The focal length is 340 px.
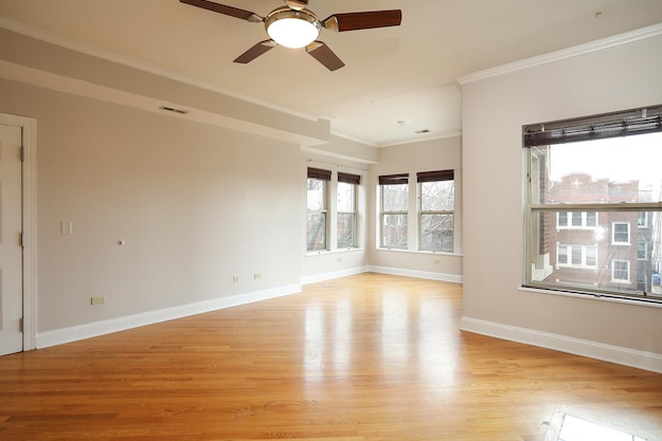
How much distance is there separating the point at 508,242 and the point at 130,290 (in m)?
4.20

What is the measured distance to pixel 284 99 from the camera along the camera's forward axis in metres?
4.55

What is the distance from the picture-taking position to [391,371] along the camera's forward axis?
2.84 metres

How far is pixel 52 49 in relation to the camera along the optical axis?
2.95 m

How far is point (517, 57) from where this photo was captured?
3.36m

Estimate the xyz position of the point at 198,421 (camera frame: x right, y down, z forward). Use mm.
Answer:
(-831, 1262, 2142)

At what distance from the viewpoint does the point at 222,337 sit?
11.9 feet

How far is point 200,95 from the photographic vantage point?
155 inches

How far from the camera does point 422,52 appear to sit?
3223 mm

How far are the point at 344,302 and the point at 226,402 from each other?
9.51 ft

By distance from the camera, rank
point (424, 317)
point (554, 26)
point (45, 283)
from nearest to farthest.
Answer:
point (554, 26)
point (45, 283)
point (424, 317)

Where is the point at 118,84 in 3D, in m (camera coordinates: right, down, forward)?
(-2.09, -1.34, 3.33)

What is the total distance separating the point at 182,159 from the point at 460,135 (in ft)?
16.1

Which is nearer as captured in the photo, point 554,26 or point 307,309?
point 554,26

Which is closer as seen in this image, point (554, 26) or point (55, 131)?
point (554, 26)

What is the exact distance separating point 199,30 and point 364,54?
1.49 meters

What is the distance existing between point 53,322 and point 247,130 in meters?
3.17

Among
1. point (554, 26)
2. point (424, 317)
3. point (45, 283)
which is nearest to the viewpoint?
point (554, 26)

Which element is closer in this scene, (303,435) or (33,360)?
(303,435)

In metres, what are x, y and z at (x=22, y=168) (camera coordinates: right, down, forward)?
(-2.91, -0.49, 3.19)

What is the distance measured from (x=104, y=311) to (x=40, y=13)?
2822mm

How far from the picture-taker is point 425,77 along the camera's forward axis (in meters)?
3.80

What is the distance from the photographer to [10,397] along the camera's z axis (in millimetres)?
2390
